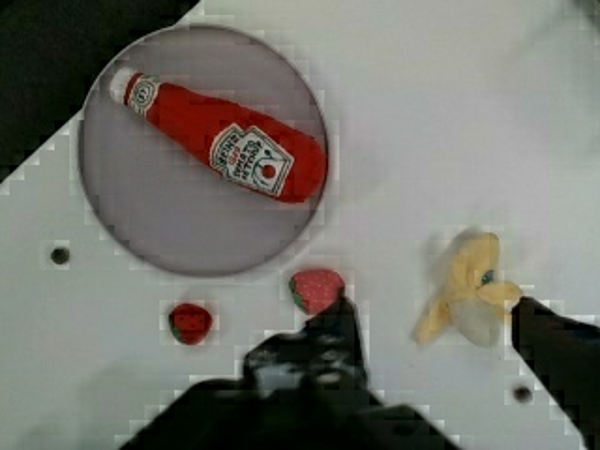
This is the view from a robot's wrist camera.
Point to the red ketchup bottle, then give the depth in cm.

[229, 149], 52cm

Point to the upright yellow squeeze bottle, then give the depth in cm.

Upright yellow squeeze bottle not found

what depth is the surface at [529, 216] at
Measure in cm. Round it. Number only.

57

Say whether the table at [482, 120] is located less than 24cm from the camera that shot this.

No

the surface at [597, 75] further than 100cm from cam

No

